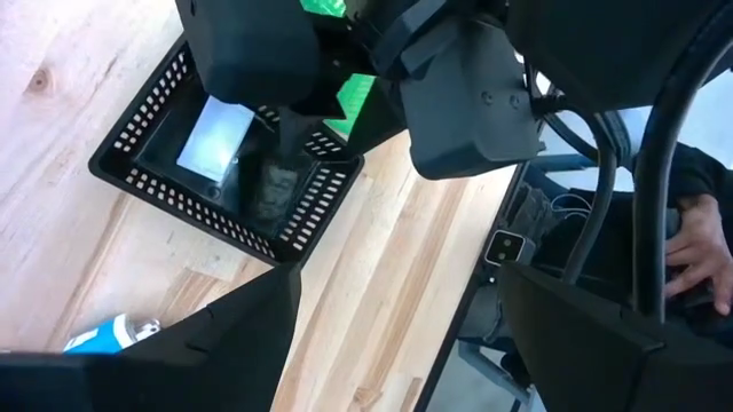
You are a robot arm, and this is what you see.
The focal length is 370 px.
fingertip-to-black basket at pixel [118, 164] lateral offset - Left: 176 millimetres
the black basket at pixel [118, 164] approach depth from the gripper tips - 141 millimetres
